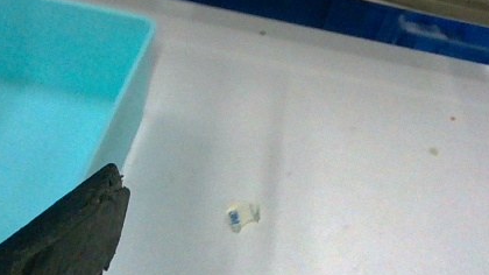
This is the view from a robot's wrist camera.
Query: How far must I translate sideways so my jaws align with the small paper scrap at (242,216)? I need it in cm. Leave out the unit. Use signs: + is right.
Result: -3.9
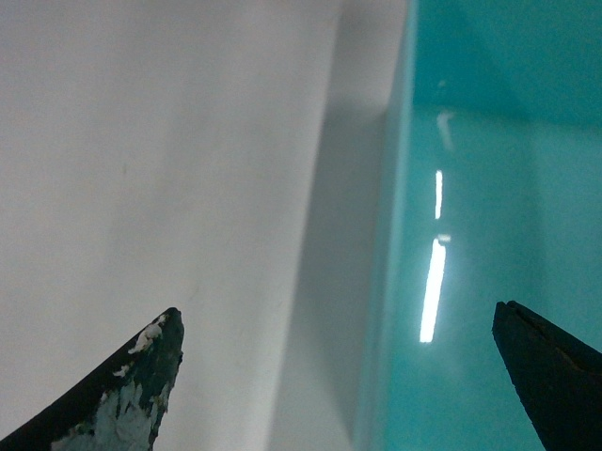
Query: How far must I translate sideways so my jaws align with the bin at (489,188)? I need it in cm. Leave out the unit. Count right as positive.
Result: 10.1
